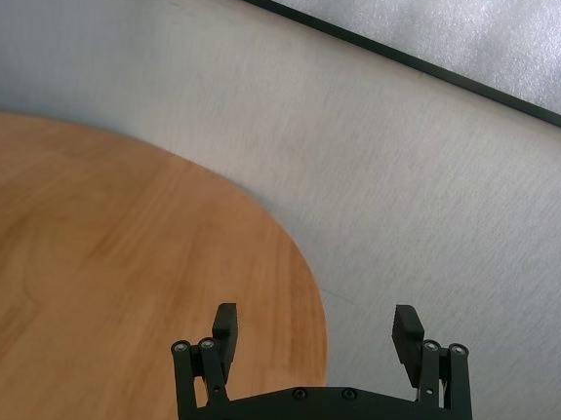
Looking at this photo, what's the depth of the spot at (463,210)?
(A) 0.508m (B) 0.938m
(A)
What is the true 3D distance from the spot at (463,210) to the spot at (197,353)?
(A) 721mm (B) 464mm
(B)
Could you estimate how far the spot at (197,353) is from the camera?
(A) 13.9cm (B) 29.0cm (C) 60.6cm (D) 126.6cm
(A)
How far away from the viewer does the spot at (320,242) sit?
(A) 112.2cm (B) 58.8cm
(B)
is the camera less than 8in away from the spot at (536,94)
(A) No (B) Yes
(A)
